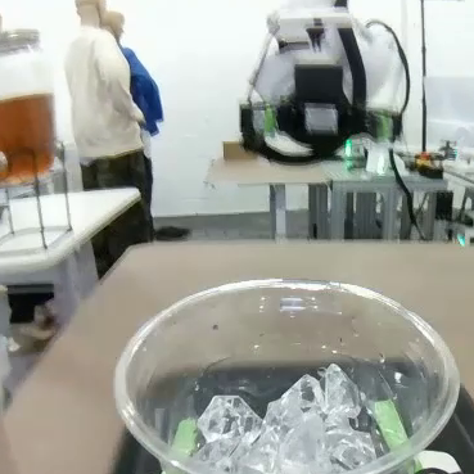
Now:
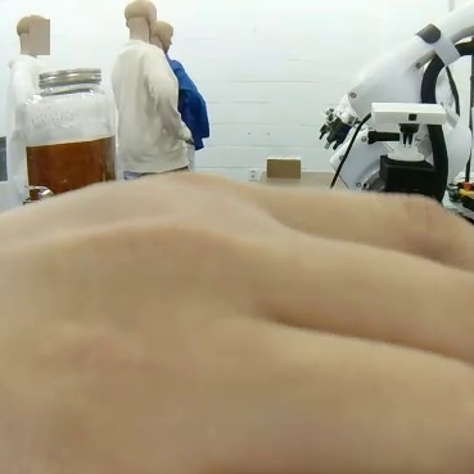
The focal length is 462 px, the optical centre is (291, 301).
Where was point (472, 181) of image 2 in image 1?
[428, 152]
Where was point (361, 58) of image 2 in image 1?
hidden
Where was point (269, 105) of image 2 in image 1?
[224, 91]
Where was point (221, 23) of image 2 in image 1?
[174, 12]
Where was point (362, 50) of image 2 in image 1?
hidden
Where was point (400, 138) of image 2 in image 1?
[309, 45]
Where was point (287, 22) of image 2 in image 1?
[239, 8]
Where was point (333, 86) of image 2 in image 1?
hidden
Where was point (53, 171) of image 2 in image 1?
out of view
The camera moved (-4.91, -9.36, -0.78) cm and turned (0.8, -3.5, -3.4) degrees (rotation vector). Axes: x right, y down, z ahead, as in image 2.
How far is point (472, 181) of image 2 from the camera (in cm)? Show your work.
Match in image 1: (428, 152)
Lens distortion: too large to triangulate
Depth: about 264.9 cm
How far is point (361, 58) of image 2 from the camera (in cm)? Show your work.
Match in image 1: hidden, so can't triangulate
Depth: about 361.5 cm
